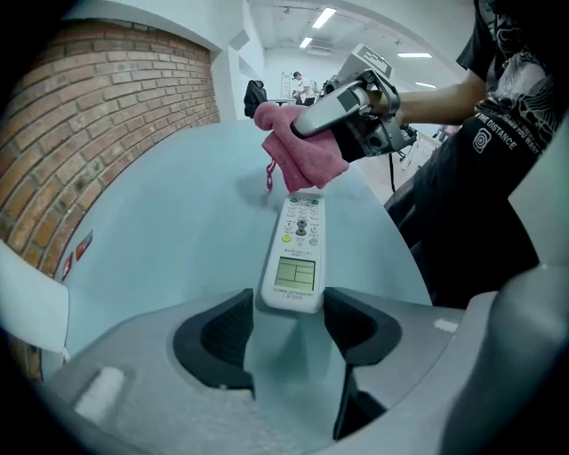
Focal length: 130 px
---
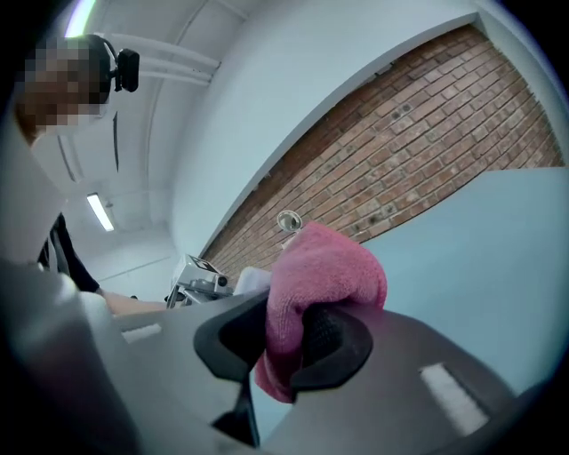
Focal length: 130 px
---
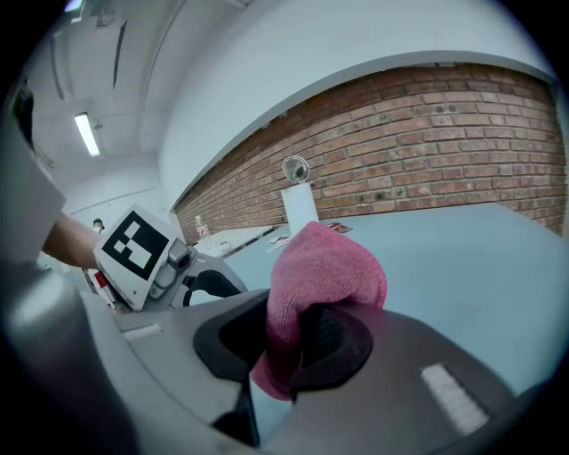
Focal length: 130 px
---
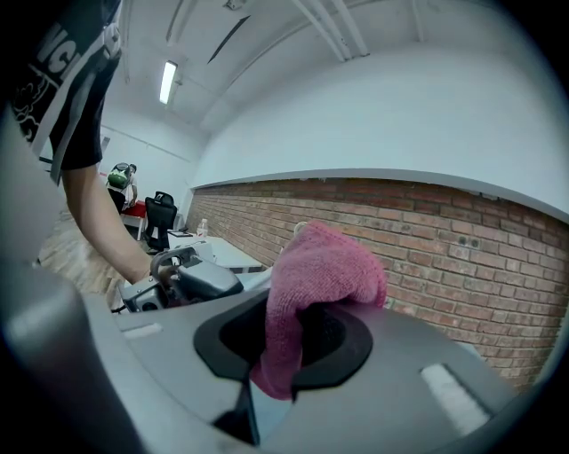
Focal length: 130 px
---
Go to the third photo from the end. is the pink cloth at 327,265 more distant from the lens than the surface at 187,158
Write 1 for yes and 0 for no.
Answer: 0
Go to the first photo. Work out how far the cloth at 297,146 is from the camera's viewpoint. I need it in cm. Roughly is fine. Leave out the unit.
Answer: 12
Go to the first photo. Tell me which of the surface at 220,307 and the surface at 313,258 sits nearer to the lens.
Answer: surface at 220,307
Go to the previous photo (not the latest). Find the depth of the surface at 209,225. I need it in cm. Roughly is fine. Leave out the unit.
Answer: 175
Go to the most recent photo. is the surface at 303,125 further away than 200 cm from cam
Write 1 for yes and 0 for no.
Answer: 0
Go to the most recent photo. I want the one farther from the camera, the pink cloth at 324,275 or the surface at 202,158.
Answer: surface at 202,158
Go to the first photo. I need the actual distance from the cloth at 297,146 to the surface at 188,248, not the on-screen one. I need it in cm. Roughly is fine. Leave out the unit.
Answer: 16
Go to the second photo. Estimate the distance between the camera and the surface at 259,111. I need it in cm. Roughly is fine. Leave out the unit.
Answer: 68
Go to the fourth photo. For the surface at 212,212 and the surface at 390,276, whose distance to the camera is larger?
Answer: surface at 212,212
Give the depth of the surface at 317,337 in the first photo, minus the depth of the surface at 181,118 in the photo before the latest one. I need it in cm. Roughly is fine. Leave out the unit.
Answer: -114
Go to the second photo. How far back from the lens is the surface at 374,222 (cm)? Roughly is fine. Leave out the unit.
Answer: 59
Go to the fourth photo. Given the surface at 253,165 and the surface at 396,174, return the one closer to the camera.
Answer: surface at 396,174
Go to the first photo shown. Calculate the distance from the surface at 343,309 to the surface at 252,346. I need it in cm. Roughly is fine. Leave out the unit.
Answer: 8
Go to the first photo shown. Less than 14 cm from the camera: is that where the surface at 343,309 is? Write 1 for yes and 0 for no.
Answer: 1
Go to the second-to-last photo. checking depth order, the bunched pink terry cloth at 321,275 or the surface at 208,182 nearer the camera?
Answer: bunched pink terry cloth at 321,275
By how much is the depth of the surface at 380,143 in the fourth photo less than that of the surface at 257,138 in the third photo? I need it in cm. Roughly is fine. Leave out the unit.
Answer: 34
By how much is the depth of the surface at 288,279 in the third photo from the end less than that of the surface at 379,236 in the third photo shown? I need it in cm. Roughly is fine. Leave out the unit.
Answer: 29
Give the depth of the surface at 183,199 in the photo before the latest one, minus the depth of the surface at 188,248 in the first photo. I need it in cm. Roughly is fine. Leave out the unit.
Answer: 208
